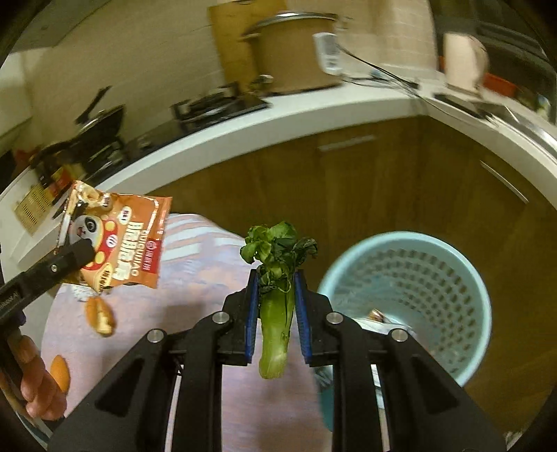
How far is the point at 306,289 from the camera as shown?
0.098 metres

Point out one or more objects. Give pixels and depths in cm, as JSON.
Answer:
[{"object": "greens", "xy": [275, 306], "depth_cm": 10.9}, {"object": "bin", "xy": [411, 289], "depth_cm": 35.9}]

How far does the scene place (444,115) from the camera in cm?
32.3

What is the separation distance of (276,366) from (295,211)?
43.1 centimetres

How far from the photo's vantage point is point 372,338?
0.222 feet

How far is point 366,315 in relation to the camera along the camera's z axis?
1.390 ft

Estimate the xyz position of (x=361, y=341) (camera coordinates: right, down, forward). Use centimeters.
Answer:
(2.9, 4.0, 6.2)

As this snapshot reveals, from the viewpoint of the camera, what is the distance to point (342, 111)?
35.9 centimetres

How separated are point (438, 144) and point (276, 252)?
53.7 centimetres

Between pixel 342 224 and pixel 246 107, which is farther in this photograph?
pixel 342 224

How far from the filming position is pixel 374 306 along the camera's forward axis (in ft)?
1.372

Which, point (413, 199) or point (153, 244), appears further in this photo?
point (413, 199)

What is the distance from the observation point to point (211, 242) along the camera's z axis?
1.023 feet

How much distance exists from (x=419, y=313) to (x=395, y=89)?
541 mm

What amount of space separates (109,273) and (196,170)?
0.945ft

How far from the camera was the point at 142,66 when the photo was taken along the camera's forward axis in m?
0.561

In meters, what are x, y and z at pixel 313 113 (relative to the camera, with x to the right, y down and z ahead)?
(0.066, -0.207, 0.352)

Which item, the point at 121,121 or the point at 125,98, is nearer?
the point at 121,121
